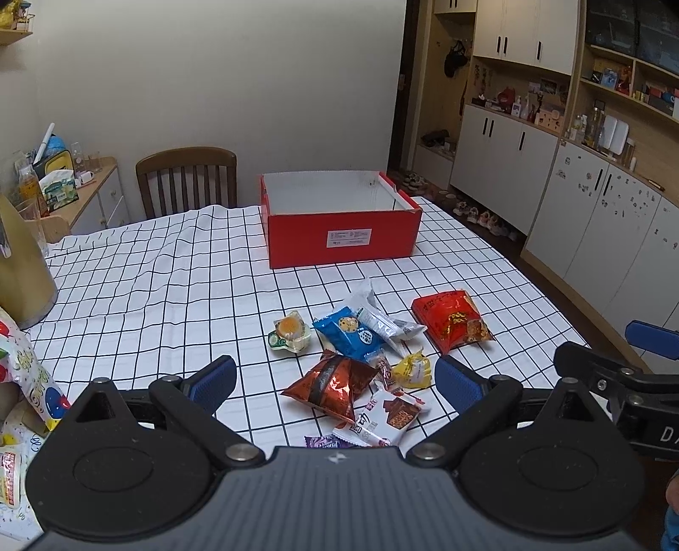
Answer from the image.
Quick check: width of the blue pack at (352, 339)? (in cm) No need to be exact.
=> Somewhere near 5 cm.
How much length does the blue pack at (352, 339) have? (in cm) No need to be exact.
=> Roughly 7 cm.
